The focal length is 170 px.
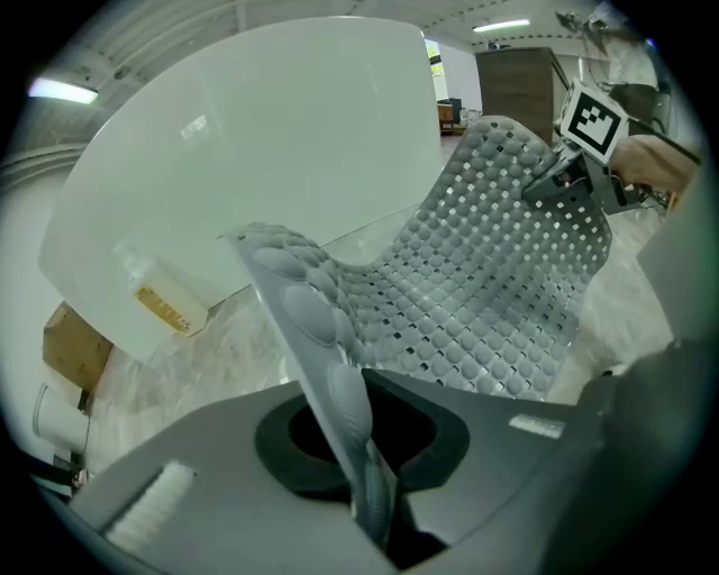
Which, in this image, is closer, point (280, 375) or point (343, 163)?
point (280, 375)

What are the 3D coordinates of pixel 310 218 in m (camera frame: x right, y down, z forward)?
(-0.122, -0.171, 0.398)

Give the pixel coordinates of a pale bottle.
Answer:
(164, 298)

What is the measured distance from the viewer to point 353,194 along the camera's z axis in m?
0.41

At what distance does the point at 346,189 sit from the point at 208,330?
508mm

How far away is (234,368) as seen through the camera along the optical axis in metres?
0.26

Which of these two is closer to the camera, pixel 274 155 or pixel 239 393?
pixel 239 393

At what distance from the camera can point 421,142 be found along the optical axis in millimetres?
385

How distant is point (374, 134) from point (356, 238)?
0.27m

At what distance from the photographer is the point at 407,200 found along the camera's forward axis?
485mm

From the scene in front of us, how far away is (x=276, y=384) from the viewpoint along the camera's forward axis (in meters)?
0.22

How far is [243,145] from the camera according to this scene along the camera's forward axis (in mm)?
237

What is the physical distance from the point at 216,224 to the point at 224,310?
0.22 m

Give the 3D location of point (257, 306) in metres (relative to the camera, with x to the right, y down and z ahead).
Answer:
(-0.236, 0.044, 0.358)

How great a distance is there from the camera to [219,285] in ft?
1.25

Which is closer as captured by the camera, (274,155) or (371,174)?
(274,155)

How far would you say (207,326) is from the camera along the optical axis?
1.175 ft

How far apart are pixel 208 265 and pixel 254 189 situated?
220mm

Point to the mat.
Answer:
[494,281]
